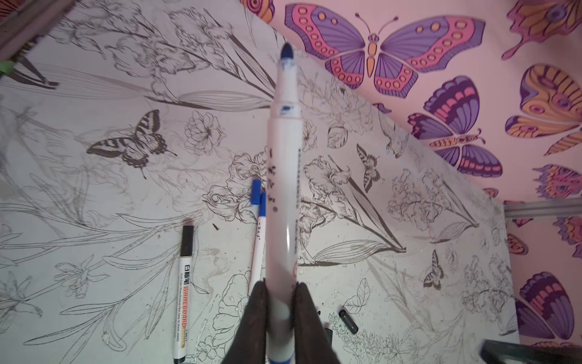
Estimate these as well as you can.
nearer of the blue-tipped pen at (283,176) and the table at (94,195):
blue-tipped pen
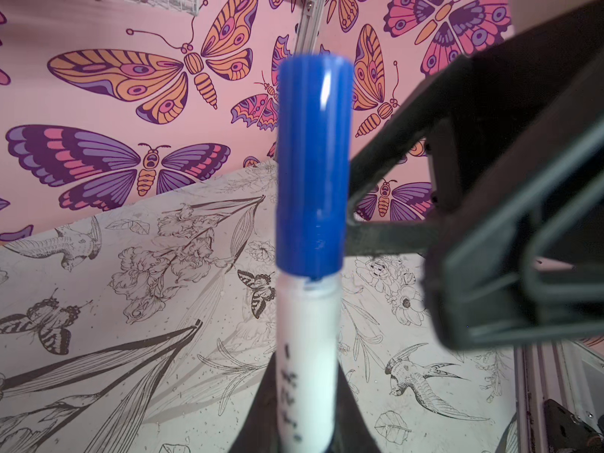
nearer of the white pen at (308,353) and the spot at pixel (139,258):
white pen at (308,353)
